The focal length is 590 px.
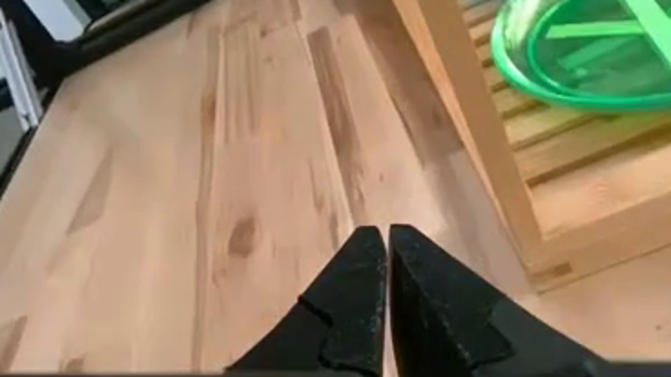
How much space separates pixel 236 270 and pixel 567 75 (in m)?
0.20

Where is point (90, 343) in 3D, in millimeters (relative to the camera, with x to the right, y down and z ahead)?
(-136, 86, 331)

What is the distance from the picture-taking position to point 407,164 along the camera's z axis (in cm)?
32.2

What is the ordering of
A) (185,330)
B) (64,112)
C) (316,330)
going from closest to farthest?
(316,330), (185,330), (64,112)

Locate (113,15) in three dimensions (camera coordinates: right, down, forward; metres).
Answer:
(-0.313, -0.244, 0.812)

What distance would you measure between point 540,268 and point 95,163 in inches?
15.56

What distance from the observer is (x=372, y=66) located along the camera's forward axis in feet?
1.36

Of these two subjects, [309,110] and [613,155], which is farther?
[309,110]

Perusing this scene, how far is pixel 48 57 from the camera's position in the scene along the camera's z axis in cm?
70.8

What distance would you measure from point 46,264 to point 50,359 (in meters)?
0.10

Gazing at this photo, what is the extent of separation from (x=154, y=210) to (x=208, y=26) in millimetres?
292

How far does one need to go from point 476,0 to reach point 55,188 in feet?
1.23

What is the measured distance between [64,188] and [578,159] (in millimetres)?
403

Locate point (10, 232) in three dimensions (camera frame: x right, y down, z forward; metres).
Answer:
(-0.265, 0.035, 0.476)

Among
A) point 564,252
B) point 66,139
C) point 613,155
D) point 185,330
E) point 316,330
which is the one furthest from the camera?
point 66,139

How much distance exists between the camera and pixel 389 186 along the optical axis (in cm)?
31.6

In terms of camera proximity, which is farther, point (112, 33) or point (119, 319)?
point (112, 33)

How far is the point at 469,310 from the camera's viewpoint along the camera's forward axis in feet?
0.24

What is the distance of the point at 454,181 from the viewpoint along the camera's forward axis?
0.30 meters

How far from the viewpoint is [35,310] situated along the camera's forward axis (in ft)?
1.24

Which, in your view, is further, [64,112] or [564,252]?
[64,112]

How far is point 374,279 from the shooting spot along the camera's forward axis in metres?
0.08

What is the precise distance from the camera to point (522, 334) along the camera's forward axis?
6.7cm
